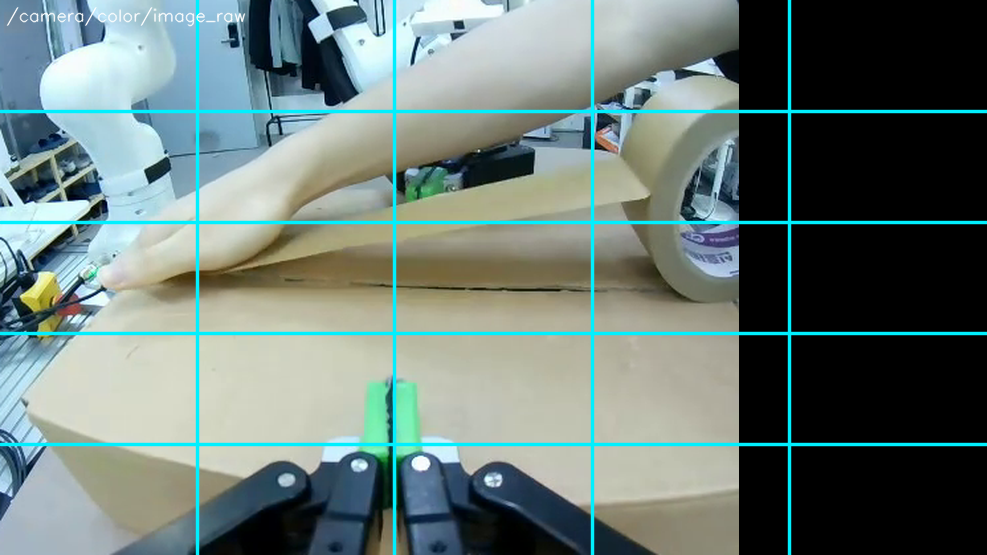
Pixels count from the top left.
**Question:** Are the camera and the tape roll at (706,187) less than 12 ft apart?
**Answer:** yes

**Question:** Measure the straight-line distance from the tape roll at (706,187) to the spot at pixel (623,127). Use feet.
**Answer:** Around 2.3 ft, point to point.

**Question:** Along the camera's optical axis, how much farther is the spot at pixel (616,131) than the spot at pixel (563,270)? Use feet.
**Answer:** Close to 7.7 ft.

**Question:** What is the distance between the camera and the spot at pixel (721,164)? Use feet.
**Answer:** Maybe 7.1 ft.

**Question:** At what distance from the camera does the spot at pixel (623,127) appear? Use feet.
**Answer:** That's 7.8 ft.

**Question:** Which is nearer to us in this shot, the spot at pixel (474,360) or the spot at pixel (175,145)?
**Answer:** That's the spot at pixel (474,360).

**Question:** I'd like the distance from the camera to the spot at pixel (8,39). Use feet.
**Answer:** Roughly 7.2 ft.

